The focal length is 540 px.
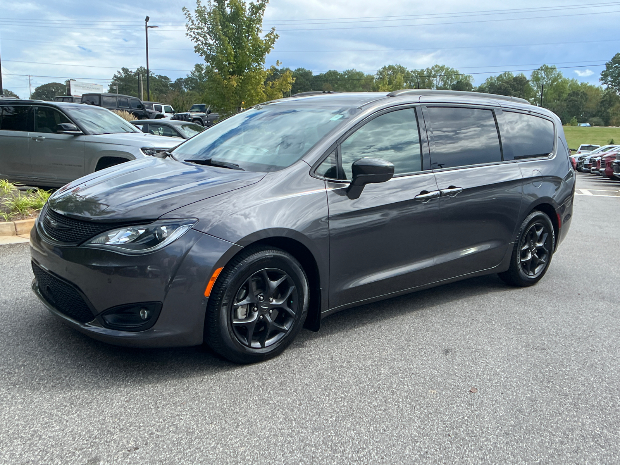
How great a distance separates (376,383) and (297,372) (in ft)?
1.59

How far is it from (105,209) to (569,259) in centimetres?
568

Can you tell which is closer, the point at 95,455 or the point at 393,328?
the point at 95,455

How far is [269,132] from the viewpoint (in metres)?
4.13

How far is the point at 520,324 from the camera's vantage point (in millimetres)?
4336

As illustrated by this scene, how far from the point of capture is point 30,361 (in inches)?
129

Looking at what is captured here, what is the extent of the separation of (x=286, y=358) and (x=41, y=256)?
65.0 inches

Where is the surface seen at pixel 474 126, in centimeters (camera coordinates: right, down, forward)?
(142, -92, 471)

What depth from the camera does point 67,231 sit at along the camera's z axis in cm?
320

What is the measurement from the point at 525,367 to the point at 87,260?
9.10 ft

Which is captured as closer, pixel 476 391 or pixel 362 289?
pixel 476 391

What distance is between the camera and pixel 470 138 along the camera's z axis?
15.2 feet

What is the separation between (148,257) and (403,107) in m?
2.32

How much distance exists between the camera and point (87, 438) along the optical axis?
2.54 metres

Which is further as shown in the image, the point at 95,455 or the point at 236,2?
the point at 236,2

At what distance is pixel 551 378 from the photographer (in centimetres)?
339

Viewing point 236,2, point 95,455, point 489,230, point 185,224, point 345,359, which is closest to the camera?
point 95,455

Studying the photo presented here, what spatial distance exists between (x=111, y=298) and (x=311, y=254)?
1237 mm

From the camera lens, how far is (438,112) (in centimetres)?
442

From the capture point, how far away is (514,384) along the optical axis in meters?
3.28

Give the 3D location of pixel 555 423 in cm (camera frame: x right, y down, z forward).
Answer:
(130, 101, 288)

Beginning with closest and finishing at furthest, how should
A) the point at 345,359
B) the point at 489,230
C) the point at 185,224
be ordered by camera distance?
the point at 185,224
the point at 345,359
the point at 489,230

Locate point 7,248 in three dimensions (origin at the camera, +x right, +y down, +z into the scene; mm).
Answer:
(-3328, 181, 5988)
